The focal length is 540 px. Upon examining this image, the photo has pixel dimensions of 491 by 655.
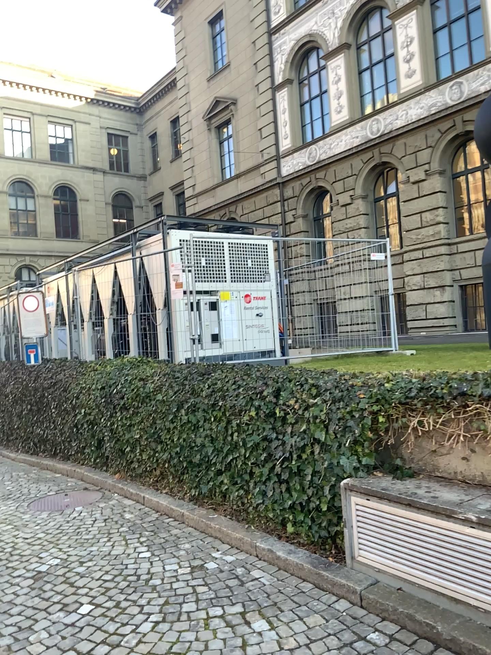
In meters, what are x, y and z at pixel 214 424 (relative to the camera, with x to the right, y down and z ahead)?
(-0.26, 0.90, 4.70)

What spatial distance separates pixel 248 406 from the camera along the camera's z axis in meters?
4.39

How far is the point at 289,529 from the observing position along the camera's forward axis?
3.79m

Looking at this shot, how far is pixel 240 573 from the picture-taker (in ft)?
11.4

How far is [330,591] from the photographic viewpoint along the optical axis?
3131mm

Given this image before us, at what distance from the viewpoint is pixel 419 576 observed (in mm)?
2918

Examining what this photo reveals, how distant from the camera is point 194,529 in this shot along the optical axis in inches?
166

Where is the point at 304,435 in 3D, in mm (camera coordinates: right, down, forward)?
(422, 807, 3824)

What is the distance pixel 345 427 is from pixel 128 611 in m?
1.71

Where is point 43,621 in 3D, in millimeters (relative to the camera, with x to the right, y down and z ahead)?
(-1150, 1725, 3107)

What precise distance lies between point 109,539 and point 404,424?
95.1 inches

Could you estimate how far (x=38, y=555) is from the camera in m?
3.99

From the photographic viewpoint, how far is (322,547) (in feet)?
11.7

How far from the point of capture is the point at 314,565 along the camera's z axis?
134 inches

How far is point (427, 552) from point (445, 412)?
0.77 m
